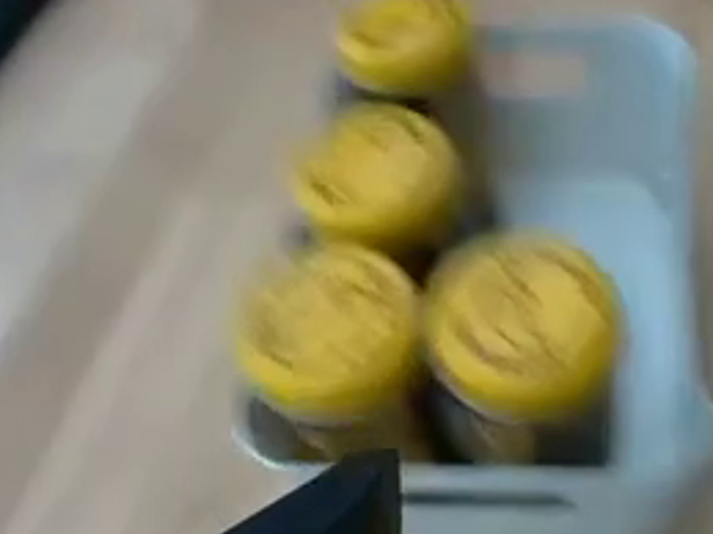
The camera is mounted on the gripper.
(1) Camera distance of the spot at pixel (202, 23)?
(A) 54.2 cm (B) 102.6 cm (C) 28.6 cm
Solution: A
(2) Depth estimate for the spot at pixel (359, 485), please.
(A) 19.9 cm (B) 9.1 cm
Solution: B
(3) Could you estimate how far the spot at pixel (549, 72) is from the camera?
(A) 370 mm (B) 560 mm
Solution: A
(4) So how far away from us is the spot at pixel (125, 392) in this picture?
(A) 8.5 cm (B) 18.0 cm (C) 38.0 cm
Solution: C
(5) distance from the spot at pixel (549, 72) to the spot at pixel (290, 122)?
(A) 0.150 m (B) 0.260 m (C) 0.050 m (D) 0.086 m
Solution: A
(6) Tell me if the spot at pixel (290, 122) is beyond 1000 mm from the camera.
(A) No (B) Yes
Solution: A
